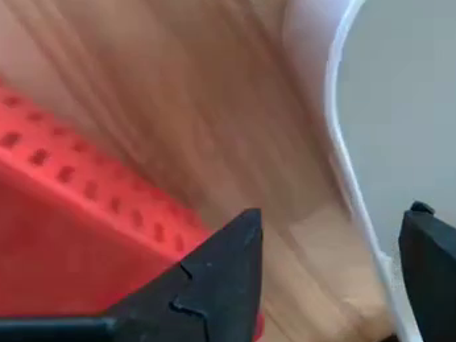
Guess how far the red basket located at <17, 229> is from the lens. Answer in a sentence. It's roughly 0.15 metres from the lens.
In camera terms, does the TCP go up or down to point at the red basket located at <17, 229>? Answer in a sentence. Go down to aim at the red basket located at <17, 229>.
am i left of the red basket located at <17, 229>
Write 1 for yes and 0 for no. 0
